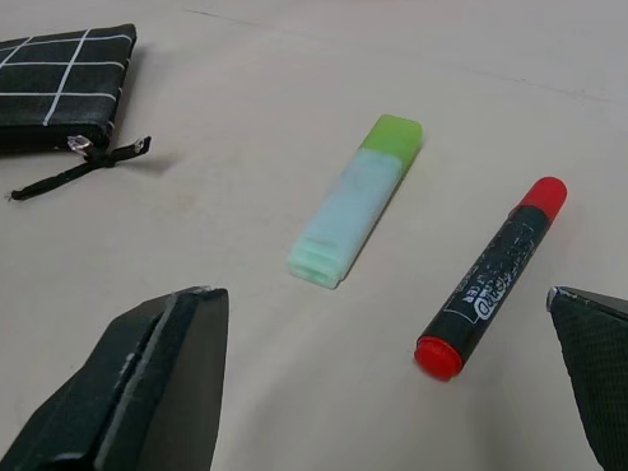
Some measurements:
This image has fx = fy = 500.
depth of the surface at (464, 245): 8.8 in
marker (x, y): (493, 276)
